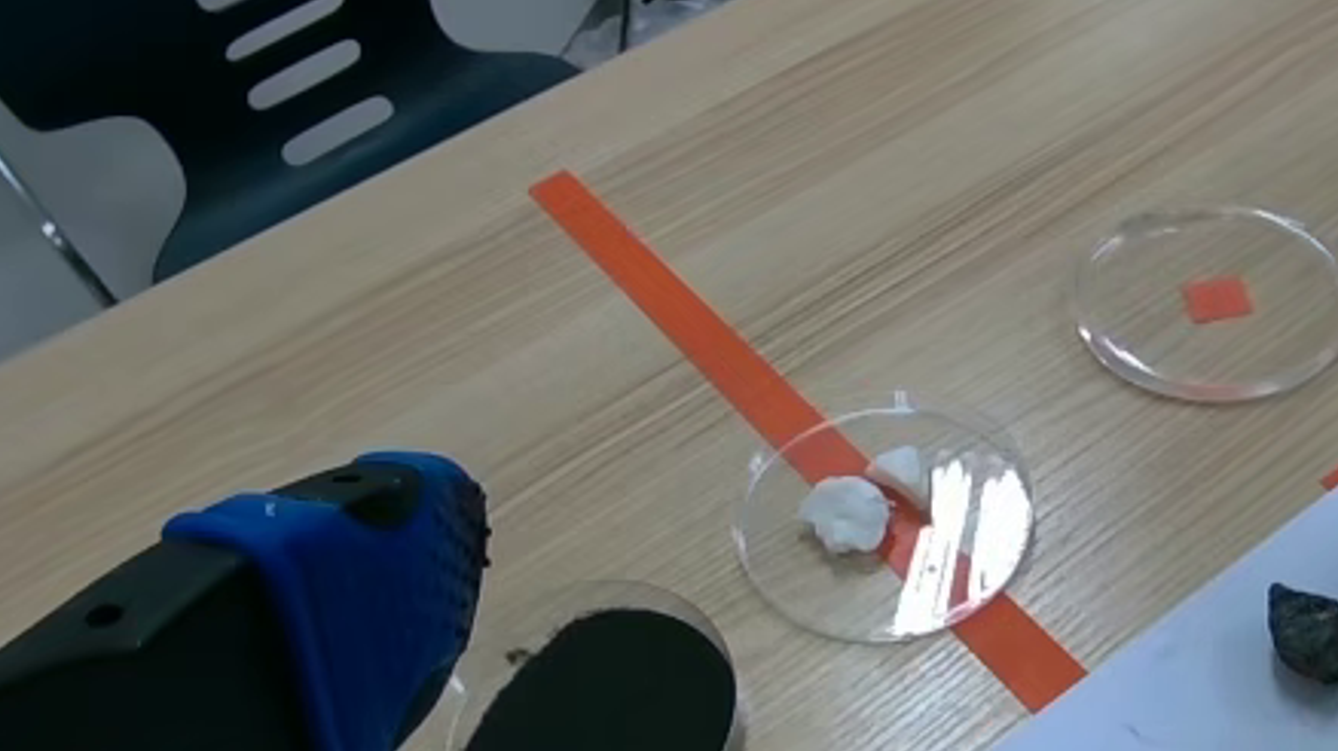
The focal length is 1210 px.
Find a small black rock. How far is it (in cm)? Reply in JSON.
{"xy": [1321, 636], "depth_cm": 29.7}
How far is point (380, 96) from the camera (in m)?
0.989
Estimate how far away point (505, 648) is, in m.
0.340
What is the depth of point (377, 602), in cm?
9.7
